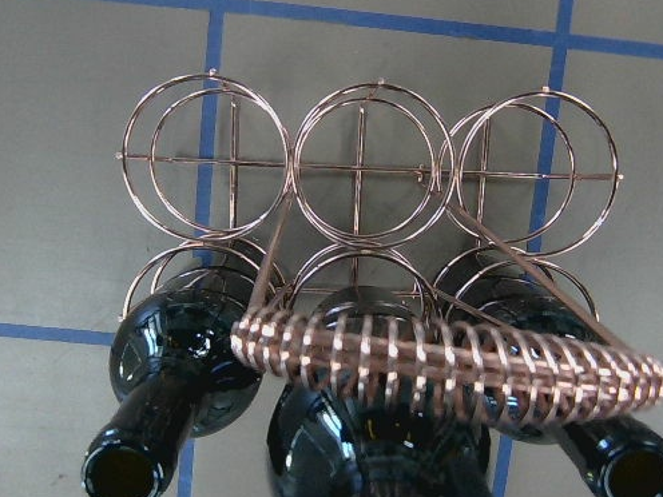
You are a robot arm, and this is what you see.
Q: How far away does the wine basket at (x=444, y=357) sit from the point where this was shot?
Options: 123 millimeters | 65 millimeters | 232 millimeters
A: 123 millimeters
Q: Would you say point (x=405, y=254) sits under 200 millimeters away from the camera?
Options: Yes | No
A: No
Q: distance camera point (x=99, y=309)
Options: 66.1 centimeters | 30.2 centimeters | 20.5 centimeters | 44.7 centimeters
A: 44.7 centimeters
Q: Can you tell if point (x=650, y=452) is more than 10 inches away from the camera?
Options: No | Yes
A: No
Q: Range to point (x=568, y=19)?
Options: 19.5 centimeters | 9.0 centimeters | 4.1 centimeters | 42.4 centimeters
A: 42.4 centimeters
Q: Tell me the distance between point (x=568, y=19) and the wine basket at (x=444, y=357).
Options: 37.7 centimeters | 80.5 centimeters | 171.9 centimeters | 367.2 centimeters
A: 37.7 centimeters
